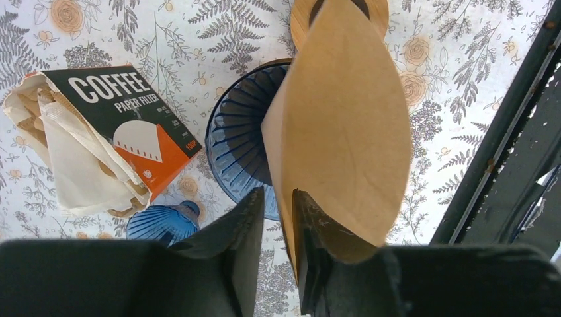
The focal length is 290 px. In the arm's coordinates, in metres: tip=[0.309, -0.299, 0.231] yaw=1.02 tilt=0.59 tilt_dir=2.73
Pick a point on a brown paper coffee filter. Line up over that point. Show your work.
Brown paper coffee filter: at (339, 107)
Going straight down, the gripper lands at: (295, 126)
Gap right in the picture ≈ 0.030 m
Gap up in the picture ≈ 0.047 m
Picture right, in the arm's axes = (cos(yaw), sin(yaw)) = (cos(1.02), sin(1.02)) = (0.523, 0.852)
Picture up, in the arm's axes = (-sin(yaw), cos(yaw)) = (-0.852, 0.523)
Move = gap right · picture right + gap up · picture up = 0.030 · (0.523, 0.852) + 0.047 · (-0.852, 0.523) = (-0.024, 0.050) m
New position = tip + move = (0.309, -0.299) + (-0.024, 0.050) = (0.285, -0.249) m
Length of the move = √((-0.024)² + 0.050²) = 0.055 m
Lined up to begin with (within 0.02 m)? 0.055 ≥ 0.02, so no
